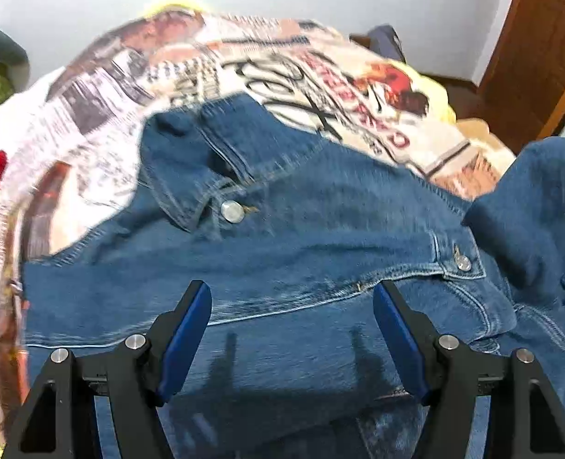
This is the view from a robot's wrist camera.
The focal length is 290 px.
**Question:** Which is the far one, the printed cover near (116, 109) or the blue denim jacket near (301, 238)?
**Answer:** the printed cover

**Question:** Checking: how far is the surface at (395, 437) from my camera right now in inches?
**Answer:** approx. 5.4 inches

**Question:** what depth is the surface at (279, 353) at
Use inches.
**Answer:** approx. 7.2 inches

**Question:** I need to know which of the surface at (386, 321) and the surface at (314, 370) is farther from the camera.
**Answer:** the surface at (314, 370)

